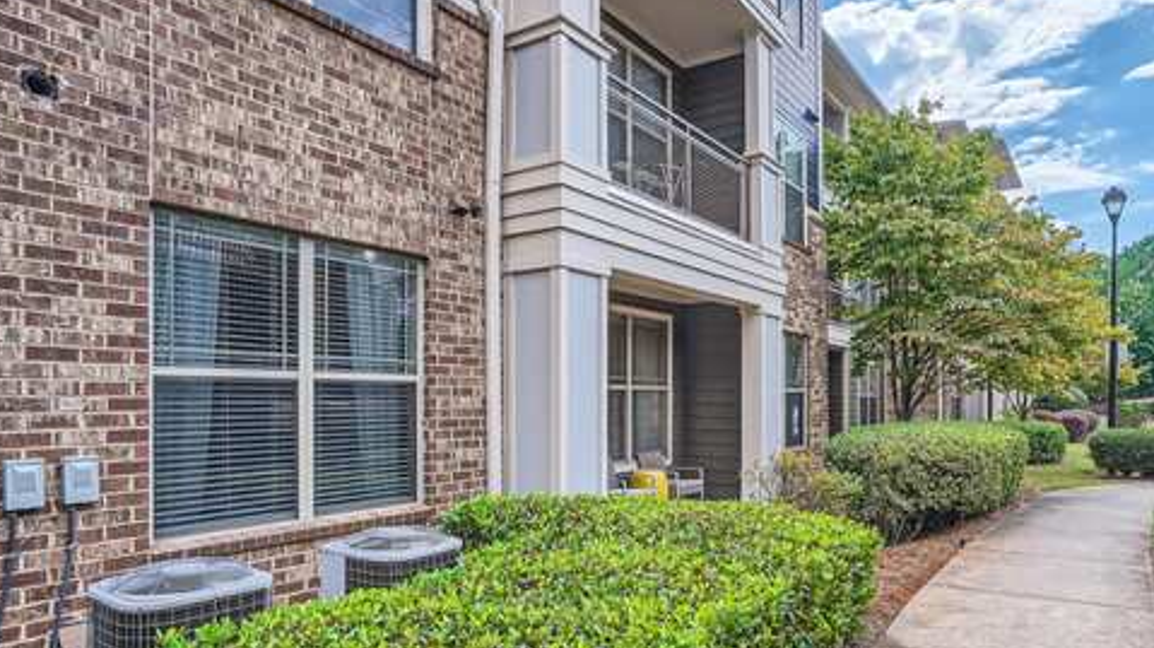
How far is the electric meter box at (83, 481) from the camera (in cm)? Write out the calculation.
Edges: (81, 455), (81, 507)
Actual span ≈ 25.5 cm
Span in pixels = 507 − 455 = 52 px
Focal length ≈ 750 px
Distance = focal length × actual span ÷ span in pixels = 750 × 25.5 ÷ 52 = 367.8 cm
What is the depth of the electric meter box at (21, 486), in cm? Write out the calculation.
Edges: (24, 458), (24, 513)
Actual span ≈ 25.7 cm
Span in pixels = 513 − 458 = 55 px
Distance = focal length × actual span ÷ span in pixels = 750 × 25.7 ÷ 55 = 350.5 cm
